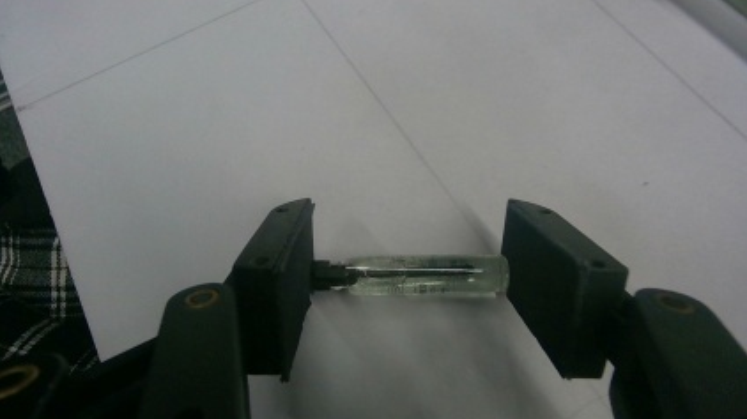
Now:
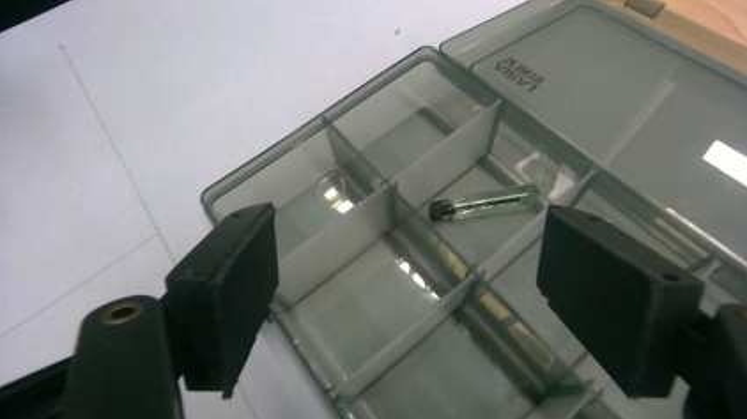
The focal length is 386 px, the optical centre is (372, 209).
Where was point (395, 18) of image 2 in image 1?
out of view
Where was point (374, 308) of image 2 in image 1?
out of view
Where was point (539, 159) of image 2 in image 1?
out of view
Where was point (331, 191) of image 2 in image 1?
out of view
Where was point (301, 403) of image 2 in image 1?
[725, 66]
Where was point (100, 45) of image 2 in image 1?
out of view
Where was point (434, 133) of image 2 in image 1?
out of view
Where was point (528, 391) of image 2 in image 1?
out of view
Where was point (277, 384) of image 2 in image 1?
[686, 47]
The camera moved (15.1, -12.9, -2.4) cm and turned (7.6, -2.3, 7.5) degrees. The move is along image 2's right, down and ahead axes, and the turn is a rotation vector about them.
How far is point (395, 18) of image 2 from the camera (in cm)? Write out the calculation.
Match in image 1: out of view, so can't triangulate
Depth by eye ≈ 25.9 cm
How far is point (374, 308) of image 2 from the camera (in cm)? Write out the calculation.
Match in image 1: out of view, so can't triangulate
Depth by eye ≈ 17.2 cm
